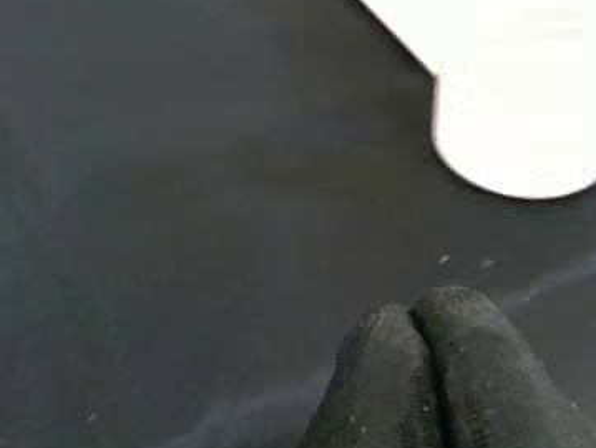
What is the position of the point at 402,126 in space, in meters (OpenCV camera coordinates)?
(0.040, -0.037, 0.256)

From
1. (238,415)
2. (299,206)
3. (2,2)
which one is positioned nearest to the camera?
(238,415)

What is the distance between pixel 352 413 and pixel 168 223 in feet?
0.527

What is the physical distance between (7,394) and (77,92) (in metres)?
0.129

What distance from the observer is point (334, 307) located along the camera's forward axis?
197 millimetres

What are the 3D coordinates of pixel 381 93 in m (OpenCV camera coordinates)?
(0.033, -0.052, 0.271)

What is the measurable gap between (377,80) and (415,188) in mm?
63

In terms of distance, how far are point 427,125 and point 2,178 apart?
0.493 ft

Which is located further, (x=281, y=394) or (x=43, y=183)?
(x=43, y=183)

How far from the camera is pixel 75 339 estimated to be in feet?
0.630

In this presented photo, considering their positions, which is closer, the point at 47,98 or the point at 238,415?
the point at 238,415

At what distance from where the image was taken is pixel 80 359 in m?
0.187

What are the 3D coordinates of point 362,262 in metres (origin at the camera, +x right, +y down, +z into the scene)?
(0.020, 0.012, 0.210)

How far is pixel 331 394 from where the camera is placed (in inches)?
2.89

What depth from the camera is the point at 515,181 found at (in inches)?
8.79

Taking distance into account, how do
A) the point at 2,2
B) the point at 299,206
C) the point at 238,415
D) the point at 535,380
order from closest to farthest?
the point at 535,380 → the point at 238,415 → the point at 299,206 → the point at 2,2

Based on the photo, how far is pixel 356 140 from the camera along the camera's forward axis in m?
0.251

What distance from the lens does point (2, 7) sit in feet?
1.042

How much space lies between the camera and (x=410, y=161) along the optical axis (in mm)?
243

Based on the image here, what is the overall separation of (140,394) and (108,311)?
1.17 inches

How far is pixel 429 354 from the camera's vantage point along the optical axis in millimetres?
80

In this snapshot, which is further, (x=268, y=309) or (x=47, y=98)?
(x=47, y=98)

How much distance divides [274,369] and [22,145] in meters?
0.129
